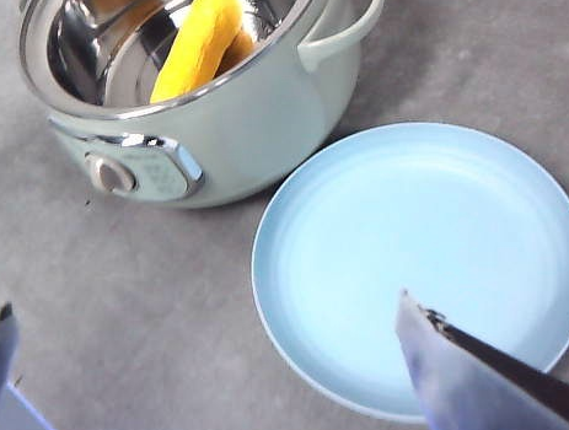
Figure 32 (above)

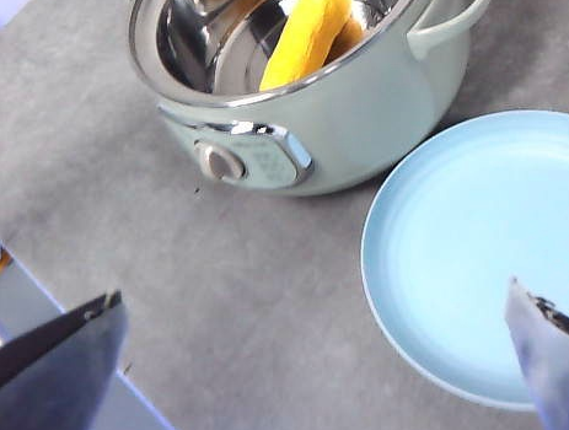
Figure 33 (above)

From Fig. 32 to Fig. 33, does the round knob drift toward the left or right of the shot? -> Right
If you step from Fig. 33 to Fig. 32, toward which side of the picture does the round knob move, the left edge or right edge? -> Left edge
